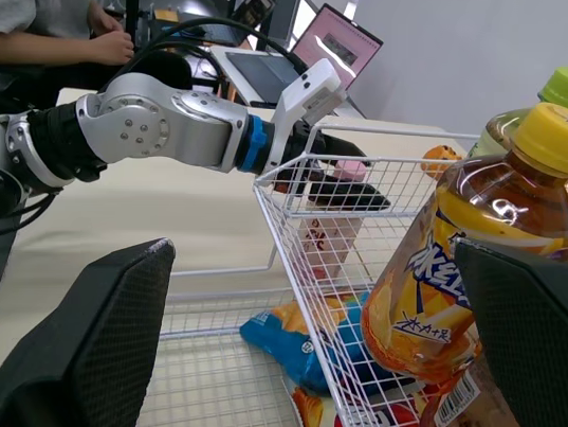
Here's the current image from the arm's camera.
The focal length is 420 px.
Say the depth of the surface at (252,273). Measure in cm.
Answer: 44.8 centimeters.
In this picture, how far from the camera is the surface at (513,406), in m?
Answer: 0.080 meters.
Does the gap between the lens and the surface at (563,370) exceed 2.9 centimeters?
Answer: Yes.
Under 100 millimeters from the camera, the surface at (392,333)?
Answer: No.
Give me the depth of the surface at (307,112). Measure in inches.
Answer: 13.1 inches.
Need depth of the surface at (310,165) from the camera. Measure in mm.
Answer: 327 millimeters.
